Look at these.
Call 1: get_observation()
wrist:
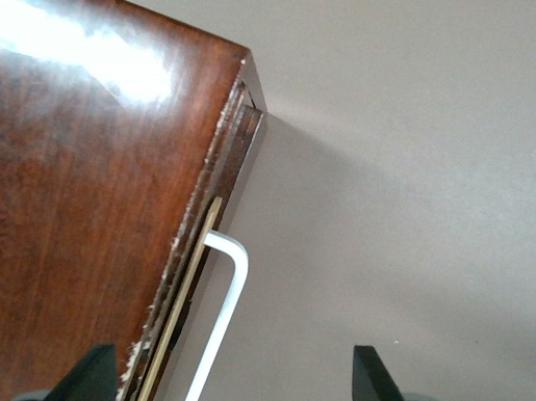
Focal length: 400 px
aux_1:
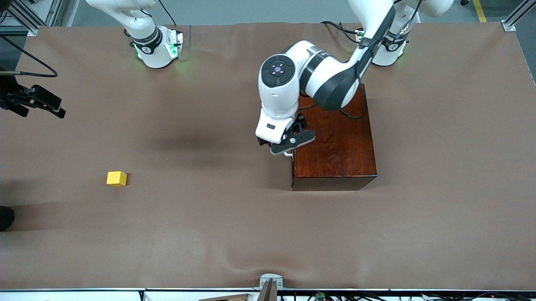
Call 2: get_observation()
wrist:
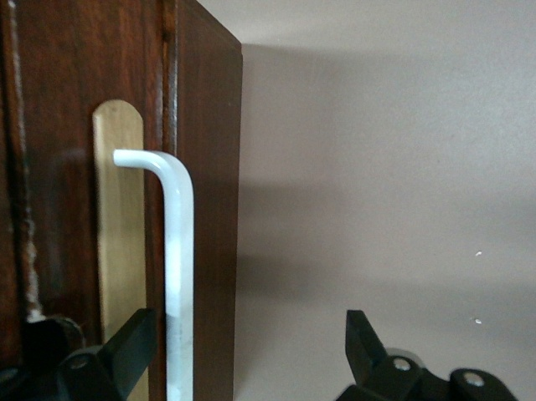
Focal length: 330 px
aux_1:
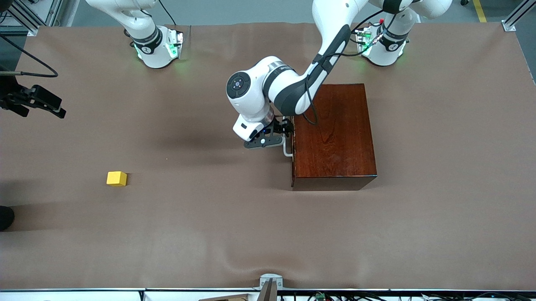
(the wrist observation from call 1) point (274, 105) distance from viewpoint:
37.8 centimetres
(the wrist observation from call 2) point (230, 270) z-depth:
28.6 centimetres
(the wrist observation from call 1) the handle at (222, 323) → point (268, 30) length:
27.0 centimetres
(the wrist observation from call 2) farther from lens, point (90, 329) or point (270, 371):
Point (270, 371)
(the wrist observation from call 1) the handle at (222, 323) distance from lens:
23.4 centimetres
